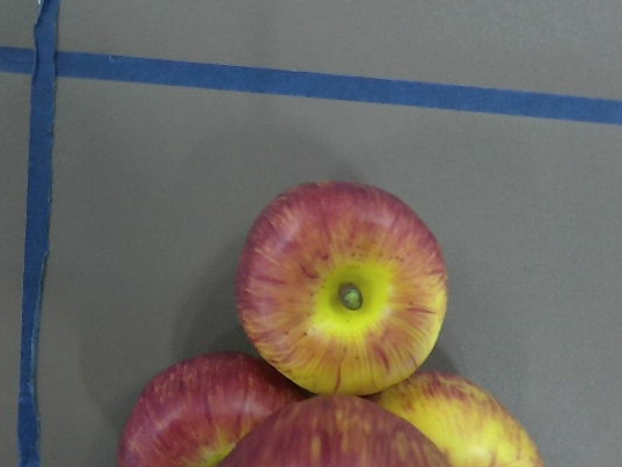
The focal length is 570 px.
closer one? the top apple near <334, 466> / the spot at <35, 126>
the top apple near <334, 466>
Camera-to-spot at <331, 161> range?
about 21.2 cm
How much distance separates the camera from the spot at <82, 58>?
about 21.2 cm
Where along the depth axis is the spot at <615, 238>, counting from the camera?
about 21.4 cm
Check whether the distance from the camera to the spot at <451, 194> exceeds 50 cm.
no
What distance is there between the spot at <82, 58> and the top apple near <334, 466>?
about 16.9 cm
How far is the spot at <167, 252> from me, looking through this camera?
about 21.4 cm
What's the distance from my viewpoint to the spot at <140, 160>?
about 21.3 cm
